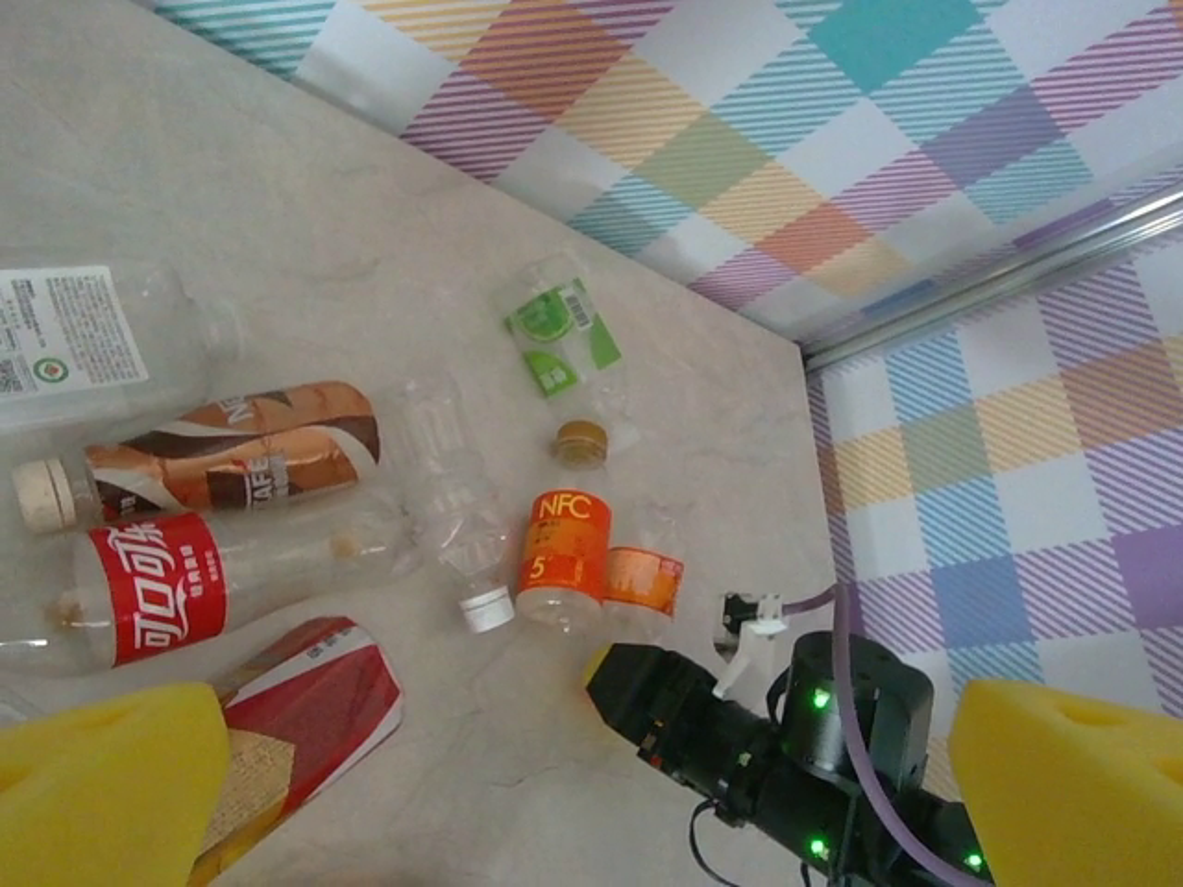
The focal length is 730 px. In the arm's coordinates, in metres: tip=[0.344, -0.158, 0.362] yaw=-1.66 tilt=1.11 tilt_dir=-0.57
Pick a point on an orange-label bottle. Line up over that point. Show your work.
Orange-label bottle: pixel (568, 531)
Spot straight below the gripper: (57, 780)
Gap right in the picture: about 0.245 m
Gap up in the picture: about 0.158 m
Picture right, in the arm's axes = (cos(yaw), sin(yaw)) = (cos(-1.66), sin(-1.66)) = (-0.089, -0.996)
Picture up, in the arm's axes = (-sin(yaw), cos(yaw)) = (0.996, -0.089)
Move = gap right * picture right + gap up * picture up = 0.245 * (-0.089, -0.996) + 0.158 * (0.996, -0.089) = (0.136, -0.258) m
New position = tip + move = (0.344, -0.158) + (0.136, -0.258) = (0.480, -0.416) m
Distance to move = sqrt(0.136^2 + (-0.258)^2) = 0.292 m
Lined up before moving (within 0.02 m)? 0.292 >= 0.02, so no
